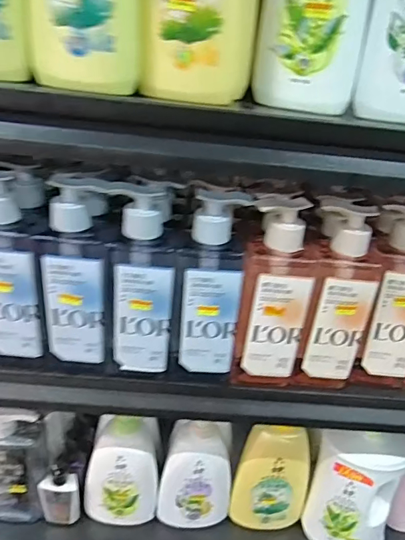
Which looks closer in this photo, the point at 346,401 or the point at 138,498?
the point at 346,401

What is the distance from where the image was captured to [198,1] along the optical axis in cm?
35.5

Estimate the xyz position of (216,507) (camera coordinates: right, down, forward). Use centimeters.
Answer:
(2.2, 36.6, 73.2)

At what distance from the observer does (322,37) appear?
38.3cm

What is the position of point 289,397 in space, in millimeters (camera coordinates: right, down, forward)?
(103, 151, 556)

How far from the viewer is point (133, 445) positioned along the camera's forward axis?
0.673 meters

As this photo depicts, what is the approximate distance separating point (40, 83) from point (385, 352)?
0.456m

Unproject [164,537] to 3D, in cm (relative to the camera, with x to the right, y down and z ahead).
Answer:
(-6.0, 41.9, 74.9)

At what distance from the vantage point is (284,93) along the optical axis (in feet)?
1.363

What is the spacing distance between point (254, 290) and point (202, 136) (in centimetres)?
16.2

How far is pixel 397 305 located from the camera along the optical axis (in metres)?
0.510

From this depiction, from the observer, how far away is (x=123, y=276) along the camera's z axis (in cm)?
46.1

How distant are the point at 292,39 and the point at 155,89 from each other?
0.125 m

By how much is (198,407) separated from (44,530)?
0.395 meters

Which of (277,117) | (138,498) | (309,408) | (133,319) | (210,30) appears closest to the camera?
(210,30)

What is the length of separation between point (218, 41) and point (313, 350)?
0.329 metres

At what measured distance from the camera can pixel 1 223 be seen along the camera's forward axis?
1.521 feet

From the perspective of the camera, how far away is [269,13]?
393mm

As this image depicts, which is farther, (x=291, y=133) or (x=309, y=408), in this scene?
(x=309, y=408)

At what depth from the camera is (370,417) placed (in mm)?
579

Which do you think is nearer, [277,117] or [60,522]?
[277,117]

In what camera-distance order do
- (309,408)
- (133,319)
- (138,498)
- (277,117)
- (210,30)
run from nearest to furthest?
(210,30), (277,117), (133,319), (309,408), (138,498)

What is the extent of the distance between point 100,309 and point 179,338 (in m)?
0.089
